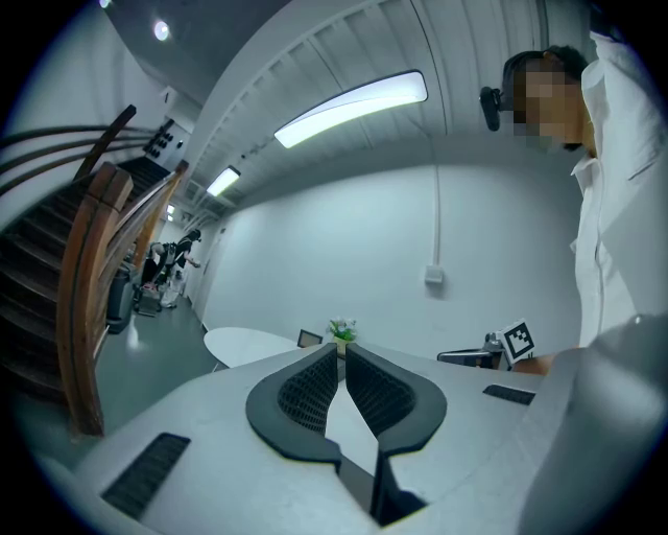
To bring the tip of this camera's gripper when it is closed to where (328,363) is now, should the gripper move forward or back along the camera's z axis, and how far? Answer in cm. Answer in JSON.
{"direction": "back", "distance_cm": 1.9}

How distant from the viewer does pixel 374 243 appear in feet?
3.252

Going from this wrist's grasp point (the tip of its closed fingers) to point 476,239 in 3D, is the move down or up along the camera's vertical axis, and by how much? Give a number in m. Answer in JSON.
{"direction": "up", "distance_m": 0.199}

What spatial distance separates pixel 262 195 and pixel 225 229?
1109mm

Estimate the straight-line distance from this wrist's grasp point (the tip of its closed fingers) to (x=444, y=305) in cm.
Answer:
78.8

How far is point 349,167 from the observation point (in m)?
1.362

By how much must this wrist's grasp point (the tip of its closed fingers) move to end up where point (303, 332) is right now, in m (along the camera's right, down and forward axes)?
(-0.213, 0.351, 0.807)

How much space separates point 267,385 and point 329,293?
1001 mm

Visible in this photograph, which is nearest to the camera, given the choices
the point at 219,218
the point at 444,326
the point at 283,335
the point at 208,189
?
the point at 444,326

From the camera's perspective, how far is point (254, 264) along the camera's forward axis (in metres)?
1.649

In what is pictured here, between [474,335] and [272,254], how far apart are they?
1.662 metres

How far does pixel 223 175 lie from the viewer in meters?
1.649

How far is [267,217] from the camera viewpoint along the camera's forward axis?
72.07 inches

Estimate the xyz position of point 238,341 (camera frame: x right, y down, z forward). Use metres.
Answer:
(-0.484, 0.366, 0.664)

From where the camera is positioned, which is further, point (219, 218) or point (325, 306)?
point (219, 218)

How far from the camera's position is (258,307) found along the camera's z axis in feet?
4.572

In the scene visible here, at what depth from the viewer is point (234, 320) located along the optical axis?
5.124ft

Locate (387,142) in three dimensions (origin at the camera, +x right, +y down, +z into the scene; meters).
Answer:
(0.482, -1.177, 1.227)

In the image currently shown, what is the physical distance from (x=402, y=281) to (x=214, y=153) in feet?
9.312

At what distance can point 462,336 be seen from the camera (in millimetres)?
592

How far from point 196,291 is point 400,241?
12.622ft

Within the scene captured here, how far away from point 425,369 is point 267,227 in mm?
1965

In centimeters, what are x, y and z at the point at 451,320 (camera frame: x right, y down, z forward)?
(55.4, 25.8, 64.5)

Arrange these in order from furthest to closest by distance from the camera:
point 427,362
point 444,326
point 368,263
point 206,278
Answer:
1. point 206,278
2. point 368,263
3. point 444,326
4. point 427,362

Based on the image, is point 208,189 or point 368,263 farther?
point 208,189

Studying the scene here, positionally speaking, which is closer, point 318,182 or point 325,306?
point 325,306

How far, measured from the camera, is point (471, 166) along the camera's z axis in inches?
30.28
